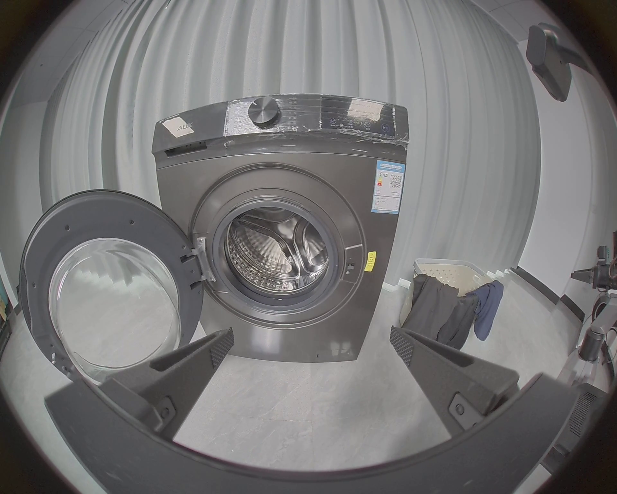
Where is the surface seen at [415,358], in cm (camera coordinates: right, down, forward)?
(5.6, 5.8, 6.8)

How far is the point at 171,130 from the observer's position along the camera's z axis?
0.26 metres

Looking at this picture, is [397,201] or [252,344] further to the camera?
[252,344]

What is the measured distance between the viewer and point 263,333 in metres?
0.51

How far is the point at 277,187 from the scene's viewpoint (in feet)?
1.10

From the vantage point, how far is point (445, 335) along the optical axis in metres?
0.50

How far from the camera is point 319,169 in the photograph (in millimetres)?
312

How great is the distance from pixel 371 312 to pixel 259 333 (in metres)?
0.37

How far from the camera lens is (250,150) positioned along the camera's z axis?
29.5 cm

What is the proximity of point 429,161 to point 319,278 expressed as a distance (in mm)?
965

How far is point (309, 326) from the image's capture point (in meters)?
0.49

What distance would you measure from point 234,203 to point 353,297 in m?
0.38

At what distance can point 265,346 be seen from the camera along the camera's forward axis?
538mm

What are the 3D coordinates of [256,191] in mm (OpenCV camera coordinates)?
(-111, -118, 339)

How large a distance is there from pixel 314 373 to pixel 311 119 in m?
0.79

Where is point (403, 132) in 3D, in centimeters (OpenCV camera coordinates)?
(19.3, -23.1, 26.9)

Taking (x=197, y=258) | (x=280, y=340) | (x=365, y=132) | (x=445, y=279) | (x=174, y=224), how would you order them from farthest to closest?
1. (x=445, y=279)
2. (x=280, y=340)
3. (x=197, y=258)
4. (x=174, y=224)
5. (x=365, y=132)

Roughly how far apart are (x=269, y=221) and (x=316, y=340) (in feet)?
1.55

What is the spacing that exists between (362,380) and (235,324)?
518 millimetres

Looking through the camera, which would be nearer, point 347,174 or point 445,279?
point 347,174

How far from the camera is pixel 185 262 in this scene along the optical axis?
1.118ft

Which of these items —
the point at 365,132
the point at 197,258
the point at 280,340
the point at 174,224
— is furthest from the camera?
the point at 280,340

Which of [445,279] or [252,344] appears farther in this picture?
[445,279]
